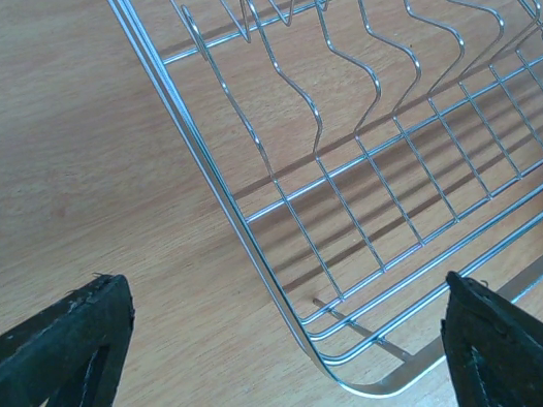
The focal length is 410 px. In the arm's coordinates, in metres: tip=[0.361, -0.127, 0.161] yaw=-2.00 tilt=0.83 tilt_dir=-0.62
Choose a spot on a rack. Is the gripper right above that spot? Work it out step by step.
Rack: at (488, 75)
Where the gripper would land: (235, 302)
Error right in the picture ≈ 0.193 m
Error up in the picture ≈ 0.172 m
Picture right, in the arm's axes = (cos(yaw), sin(yaw)) = (cos(-2.00), sin(-2.00)) = (-0.416, -0.909)
Picture up, in the arm's axes = (-sin(yaw), cos(yaw)) = (0.909, -0.416)
Move = error right × picture right + error up × picture up = 0.193 × (-0.416, -0.909) + 0.172 × (0.909, -0.416) = (0.076, -0.247) m
Goal = tip + move = (0.361, -0.127) + (0.076, -0.247) = (0.437, -0.374) m
Length of the move = √(0.076² + (-0.247)²) = 0.258 m
Lined up (within 0.02 m)? 0.258 ≥ 0.02, so no
